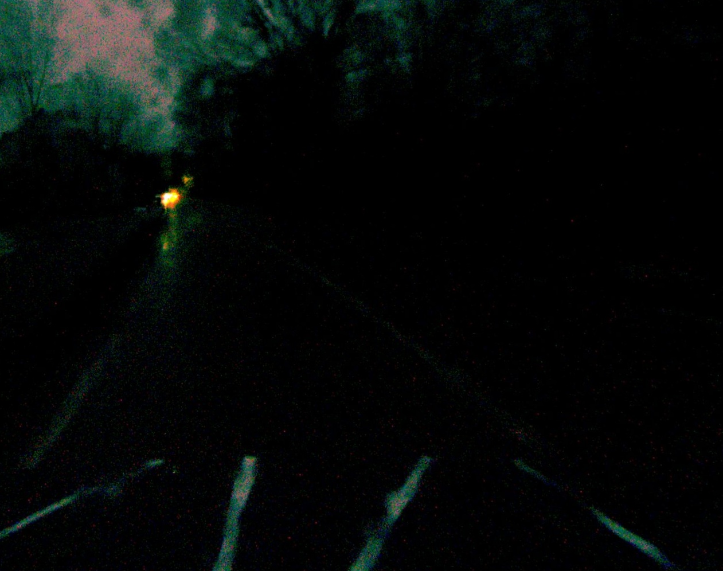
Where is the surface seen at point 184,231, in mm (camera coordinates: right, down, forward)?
(-8257, -2018, 19734)

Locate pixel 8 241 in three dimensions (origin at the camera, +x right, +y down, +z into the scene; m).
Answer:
(-12.18, -1.19, 14.37)

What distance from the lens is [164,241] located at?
16227mm

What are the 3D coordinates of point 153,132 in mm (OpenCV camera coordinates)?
(-20339, -12972, 40670)

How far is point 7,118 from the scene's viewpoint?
116ft

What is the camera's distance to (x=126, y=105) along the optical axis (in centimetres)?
3920

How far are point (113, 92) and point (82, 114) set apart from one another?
16.1 ft

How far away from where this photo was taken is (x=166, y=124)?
4134 centimetres

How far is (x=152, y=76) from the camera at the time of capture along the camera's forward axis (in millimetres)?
24173

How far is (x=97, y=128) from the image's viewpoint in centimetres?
3949

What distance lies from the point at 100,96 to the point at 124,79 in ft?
8.24

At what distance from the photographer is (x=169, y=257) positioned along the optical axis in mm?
12473

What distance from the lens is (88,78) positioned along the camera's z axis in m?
37.2

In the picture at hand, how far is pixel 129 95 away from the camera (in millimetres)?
35437
